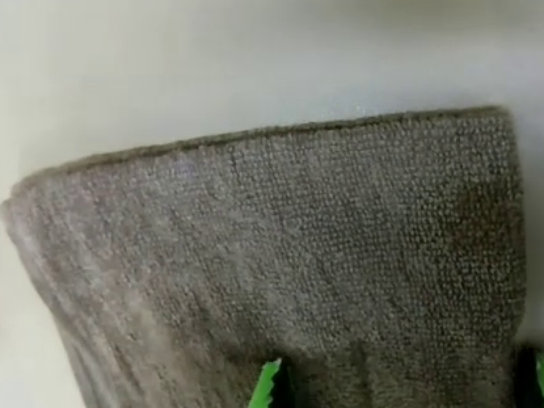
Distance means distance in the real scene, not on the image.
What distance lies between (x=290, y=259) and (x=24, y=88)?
0.366 feet

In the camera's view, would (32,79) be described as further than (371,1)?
Yes

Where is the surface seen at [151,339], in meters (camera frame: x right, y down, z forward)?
(-0.041, 0.044, 0.152)

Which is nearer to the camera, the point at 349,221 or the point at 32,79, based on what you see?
the point at 349,221

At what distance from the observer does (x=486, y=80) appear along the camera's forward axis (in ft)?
0.363

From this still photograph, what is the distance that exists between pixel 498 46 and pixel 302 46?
5.1cm

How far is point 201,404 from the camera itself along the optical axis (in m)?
0.154

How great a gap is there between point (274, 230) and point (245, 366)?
0.158ft

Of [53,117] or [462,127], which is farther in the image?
[53,117]

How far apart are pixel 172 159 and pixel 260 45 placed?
0.040m

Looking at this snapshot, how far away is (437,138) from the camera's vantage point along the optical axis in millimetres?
113

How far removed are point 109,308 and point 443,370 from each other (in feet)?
0.359

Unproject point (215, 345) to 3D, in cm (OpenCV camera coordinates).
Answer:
(-1.8, 4.4, 14.6)

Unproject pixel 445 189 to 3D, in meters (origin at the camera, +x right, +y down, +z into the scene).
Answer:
(0.043, -0.004, 0.115)

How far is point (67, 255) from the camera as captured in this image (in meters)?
0.151

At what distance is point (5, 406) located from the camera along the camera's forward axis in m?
0.211

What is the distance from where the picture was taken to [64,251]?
0.496ft

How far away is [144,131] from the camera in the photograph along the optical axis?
0.142 metres

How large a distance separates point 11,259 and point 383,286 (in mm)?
147

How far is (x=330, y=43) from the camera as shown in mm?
120

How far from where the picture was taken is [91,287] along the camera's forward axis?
0.501 ft
